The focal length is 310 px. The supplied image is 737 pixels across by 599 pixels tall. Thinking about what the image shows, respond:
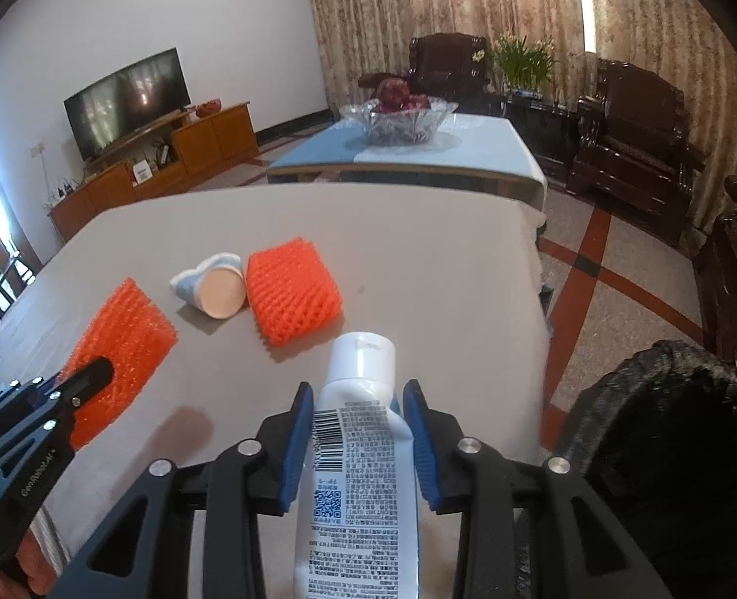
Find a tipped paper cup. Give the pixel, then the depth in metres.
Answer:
[213, 290], 0.253 metres

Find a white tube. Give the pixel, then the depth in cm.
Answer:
(358, 450), 10.1 cm

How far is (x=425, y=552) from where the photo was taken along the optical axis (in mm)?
125

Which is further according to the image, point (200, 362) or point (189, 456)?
point (200, 362)

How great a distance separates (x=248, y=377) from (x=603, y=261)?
1.389 metres

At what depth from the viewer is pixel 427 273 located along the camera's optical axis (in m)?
0.291

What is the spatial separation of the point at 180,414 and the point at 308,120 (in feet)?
13.077

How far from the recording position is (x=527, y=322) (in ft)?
0.769

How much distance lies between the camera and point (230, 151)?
2.518 m

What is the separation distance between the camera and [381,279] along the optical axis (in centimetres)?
29.0

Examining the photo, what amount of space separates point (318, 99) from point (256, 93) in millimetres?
923

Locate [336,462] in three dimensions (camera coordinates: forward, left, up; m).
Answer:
(0.099, 0.011, -0.059)

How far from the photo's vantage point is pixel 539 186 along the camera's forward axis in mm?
463

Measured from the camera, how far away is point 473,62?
1834mm

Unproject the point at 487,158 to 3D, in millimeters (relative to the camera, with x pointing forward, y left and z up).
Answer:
(525, -235, 277)

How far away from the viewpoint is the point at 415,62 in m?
2.147

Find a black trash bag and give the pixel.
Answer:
(666, 450)

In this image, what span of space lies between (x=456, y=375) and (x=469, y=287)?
0.313ft

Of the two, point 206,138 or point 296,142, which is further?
point 296,142

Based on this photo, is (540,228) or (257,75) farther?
(257,75)
